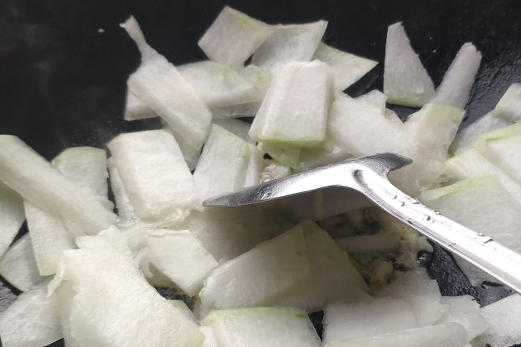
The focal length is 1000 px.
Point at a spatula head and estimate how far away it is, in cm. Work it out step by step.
Position in the image: (313, 180)
Opposite edges: (204, 206), (408, 159)
Size in the image = √((408 - 204)² + (206 - 159)²) = 209 px
True size ≈ 8.1 cm
Distance from the camera = focal length × true size / size in the image = 1000 × 8.1 / 209 = 38.8 cm
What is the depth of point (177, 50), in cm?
47.3
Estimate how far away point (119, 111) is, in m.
0.457
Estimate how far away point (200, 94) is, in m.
0.453
